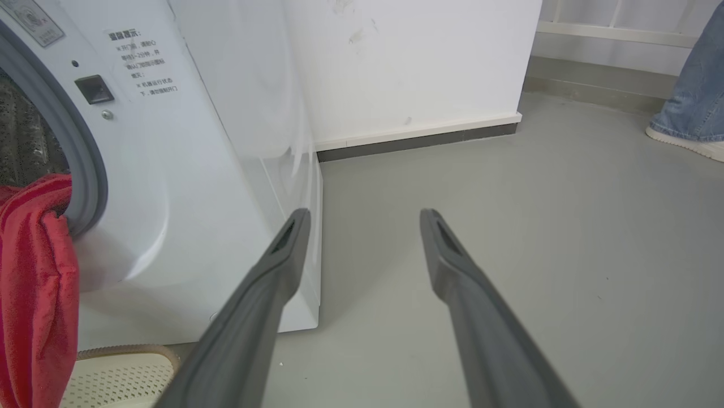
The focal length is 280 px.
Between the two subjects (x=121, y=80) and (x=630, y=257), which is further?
(x=630, y=257)

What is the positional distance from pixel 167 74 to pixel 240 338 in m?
0.23

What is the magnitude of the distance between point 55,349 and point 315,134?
2.489ft

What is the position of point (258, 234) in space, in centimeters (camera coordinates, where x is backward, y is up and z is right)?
(-33.0, -3.9, -12.0)

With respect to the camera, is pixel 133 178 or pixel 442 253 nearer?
pixel 442 253

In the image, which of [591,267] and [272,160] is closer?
[272,160]

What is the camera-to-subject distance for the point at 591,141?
2.833ft

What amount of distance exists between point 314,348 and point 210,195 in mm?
364

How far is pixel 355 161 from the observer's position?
962 mm

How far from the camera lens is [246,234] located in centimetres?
33.0

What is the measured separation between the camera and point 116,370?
420 millimetres

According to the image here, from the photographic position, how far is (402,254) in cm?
64.0

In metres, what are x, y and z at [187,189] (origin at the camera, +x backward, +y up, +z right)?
(-0.279, 0.012, -0.173)

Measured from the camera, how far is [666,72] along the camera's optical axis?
1.08 meters

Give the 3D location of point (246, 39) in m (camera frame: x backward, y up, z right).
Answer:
(-0.337, 0.197, -0.138)

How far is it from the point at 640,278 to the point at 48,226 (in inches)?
36.58

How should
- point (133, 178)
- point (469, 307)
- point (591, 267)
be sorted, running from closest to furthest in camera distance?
point (469, 307), point (133, 178), point (591, 267)

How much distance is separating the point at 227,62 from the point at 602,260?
73.4 centimetres

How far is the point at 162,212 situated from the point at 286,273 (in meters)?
0.29

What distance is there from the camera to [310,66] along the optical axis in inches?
30.46

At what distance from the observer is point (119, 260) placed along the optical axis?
36.9 cm

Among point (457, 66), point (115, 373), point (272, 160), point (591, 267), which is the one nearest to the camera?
point (272, 160)

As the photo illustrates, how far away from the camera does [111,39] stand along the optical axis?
190 millimetres
